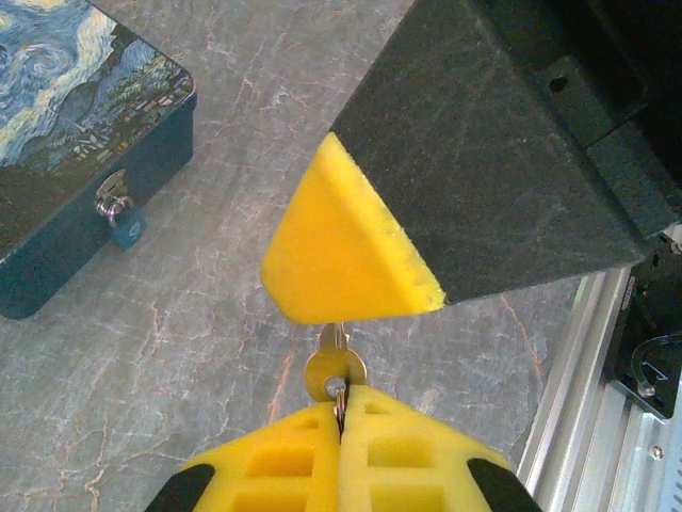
**Question:** I need the padlock at column 123, row 222 at the key at column 336, row 368. Do I move it left or right in the picture?
[a] right
[b] left
**Answer:** a

**Question:** if the fingers only open to 0.0099 m, is the padlock at column 123, row 222 too wide for them?
[a] No
[b] Yes
**Answer:** b

**Question:** If someone dragged the key at column 336, row 368 to the padlock at column 123, row 222, would that drag bring the object closer to the camera or farther from it?
[a] farther
[b] closer
**Answer:** a

**Question:** Image question: is the padlock at column 123, row 222 up or down from the key at column 336, row 368?
[a] down
[b] up
**Answer:** b

